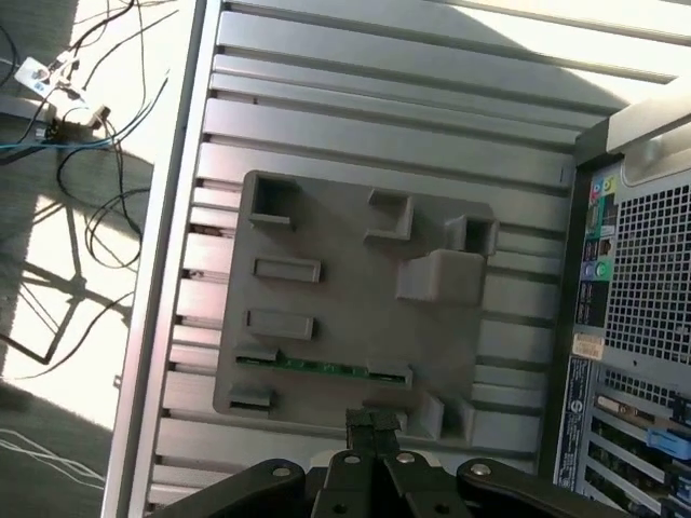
camera to point (109, 146) distance pls
(in centimetres)
118.2cm.
What's the straight distance from point (324, 424) over to point (109, 146), in centimetres?
113.9cm.
Distance from point (644, 356) to point (571, 253), in centimetres?
11.0cm.
Tell me how far into the scene point (571, 253) sits, measured from the camera. (in centimetres)
36.3cm.
the camera and point (323, 55) less than 80cm apart?
Yes.
